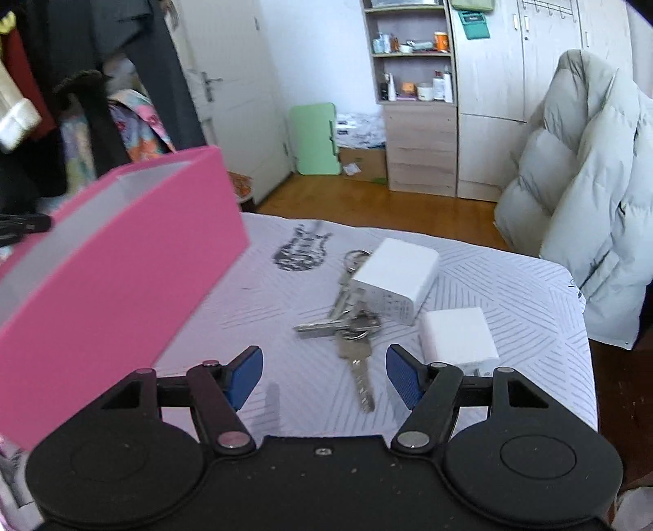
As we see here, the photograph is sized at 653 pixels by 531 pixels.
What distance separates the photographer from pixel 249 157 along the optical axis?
6.328ft

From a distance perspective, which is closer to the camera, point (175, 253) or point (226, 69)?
point (175, 253)

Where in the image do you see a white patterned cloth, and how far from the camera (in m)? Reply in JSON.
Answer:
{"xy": [510, 293], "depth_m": 0.207}

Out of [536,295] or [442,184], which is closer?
[536,295]

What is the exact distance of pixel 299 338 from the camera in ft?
0.69

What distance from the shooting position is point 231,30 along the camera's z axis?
4.633ft

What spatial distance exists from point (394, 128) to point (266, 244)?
1.72 meters

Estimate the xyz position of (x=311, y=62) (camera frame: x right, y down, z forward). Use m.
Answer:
(-0.074, -1.622, 1.777)

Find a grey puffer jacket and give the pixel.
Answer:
[583, 163]

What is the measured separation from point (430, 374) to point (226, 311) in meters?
0.19

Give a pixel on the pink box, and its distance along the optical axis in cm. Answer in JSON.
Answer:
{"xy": [122, 265], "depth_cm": 17.3}

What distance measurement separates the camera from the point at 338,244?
287 mm

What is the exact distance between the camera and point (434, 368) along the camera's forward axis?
94 mm

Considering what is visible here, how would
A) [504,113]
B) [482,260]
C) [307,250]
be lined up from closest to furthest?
[482,260], [307,250], [504,113]

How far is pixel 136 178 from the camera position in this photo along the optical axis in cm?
30.7

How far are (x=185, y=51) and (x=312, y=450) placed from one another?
1.90m

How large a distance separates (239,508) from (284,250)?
26.5 cm

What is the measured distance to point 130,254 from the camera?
0.18m

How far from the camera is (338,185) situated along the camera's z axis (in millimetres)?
2165

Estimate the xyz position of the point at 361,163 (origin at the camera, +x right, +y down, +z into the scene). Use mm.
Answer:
(283, -864, 2036)
